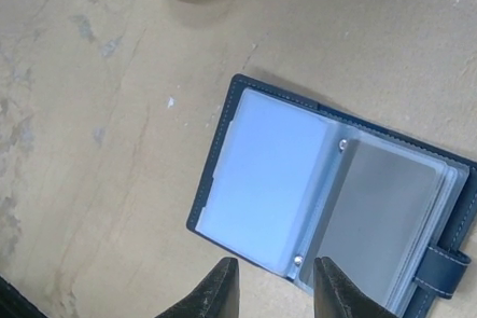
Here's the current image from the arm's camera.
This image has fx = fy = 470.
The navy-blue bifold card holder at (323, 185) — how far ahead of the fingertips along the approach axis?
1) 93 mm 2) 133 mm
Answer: 1
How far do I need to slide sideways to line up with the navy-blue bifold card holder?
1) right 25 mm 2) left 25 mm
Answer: 1
